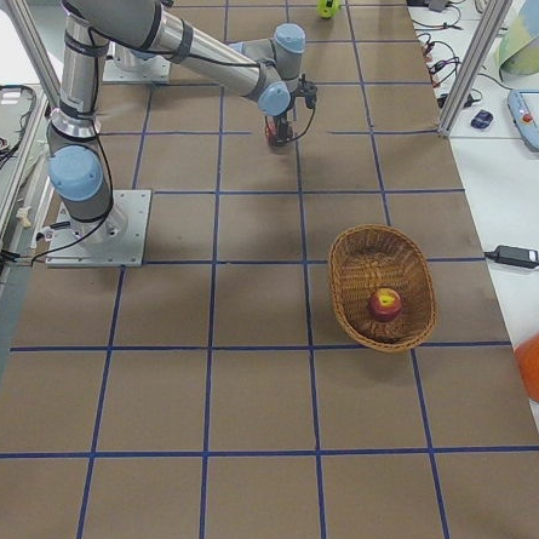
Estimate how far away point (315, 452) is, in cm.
94.6
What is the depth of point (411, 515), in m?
0.884
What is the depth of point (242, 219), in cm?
124.9
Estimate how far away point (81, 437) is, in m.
0.960
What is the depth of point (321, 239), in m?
1.218
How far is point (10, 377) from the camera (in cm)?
102.8
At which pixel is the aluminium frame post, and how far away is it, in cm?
(488, 26), 110.6 cm
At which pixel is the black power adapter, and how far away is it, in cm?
(505, 254), 125.9 cm
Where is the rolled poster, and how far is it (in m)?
(534, 29), 1.485 m
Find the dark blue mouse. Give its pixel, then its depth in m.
(483, 119), 1.527 m
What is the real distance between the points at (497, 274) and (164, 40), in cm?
102.9
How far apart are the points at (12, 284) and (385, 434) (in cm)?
183.0
